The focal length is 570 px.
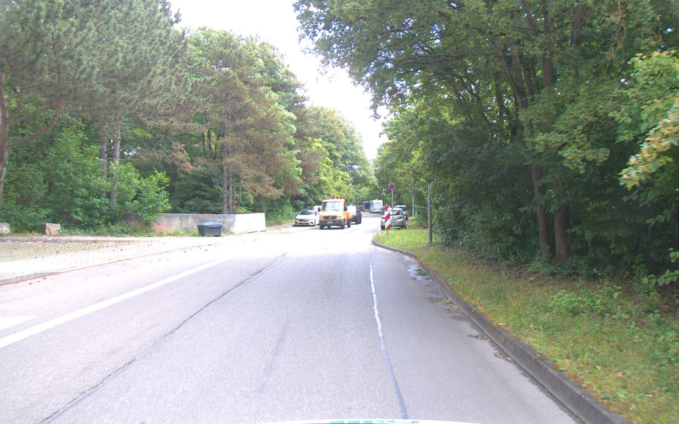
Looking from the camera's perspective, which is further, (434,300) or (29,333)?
(434,300)

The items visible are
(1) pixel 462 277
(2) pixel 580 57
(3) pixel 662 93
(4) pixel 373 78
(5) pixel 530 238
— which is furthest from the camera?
(4) pixel 373 78

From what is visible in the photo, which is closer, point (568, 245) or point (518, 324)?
point (518, 324)

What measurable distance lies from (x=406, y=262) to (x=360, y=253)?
3.61 metres

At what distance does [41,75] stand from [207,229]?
1151 centimetres

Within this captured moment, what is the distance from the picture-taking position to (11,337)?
686 cm

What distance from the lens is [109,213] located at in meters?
26.7

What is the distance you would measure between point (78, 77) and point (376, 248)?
12.0 metres

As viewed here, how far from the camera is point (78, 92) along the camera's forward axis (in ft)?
61.9

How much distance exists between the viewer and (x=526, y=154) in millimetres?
10355

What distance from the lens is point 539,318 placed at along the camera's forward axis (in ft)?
21.4

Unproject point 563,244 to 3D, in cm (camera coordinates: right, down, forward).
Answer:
(401, 63, 1045)

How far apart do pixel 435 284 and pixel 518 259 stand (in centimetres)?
194

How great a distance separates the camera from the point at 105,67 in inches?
764

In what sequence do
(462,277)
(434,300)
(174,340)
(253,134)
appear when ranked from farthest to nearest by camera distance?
(253,134) → (462,277) → (434,300) → (174,340)

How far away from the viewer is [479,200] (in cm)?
1450

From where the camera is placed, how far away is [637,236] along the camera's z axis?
9.43m

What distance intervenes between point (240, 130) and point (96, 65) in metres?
21.2

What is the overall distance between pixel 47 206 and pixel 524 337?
24960 millimetres

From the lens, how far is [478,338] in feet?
22.9

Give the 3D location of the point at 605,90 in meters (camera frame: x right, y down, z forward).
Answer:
(3.21, -1.38, 7.04)

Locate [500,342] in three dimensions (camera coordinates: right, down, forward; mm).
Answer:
(1816, 1485, 6660)
